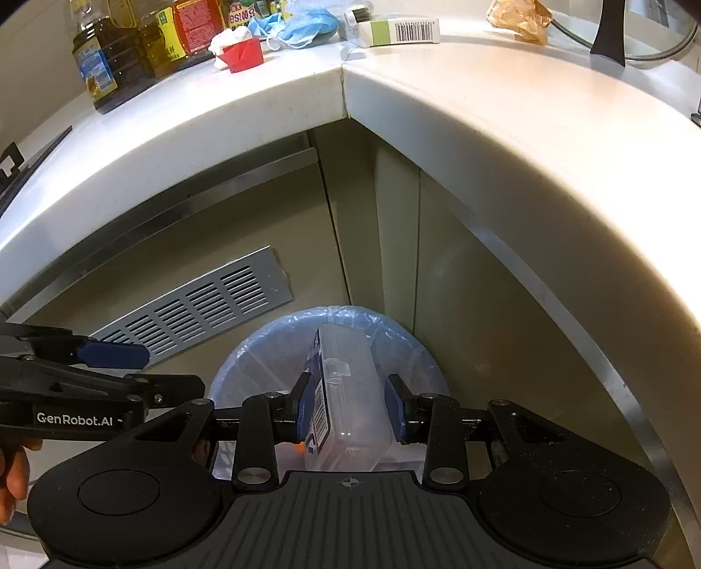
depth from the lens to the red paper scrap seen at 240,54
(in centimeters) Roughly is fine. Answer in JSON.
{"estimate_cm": 21}
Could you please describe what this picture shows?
A black gripper holds a clear plastic container over a lined bin beneath a pale corner counter with bottles and small items on it.
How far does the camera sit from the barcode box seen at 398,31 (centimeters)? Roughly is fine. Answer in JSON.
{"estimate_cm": 20}
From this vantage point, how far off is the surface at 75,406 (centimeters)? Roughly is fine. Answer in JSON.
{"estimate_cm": 9}
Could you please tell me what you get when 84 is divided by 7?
It is 12
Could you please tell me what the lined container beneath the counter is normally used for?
Holding rubbish
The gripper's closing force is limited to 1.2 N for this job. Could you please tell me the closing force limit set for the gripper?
1.2 N
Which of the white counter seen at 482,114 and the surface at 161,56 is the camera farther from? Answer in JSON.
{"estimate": "surface at 161,56"}
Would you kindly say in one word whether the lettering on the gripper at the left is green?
White
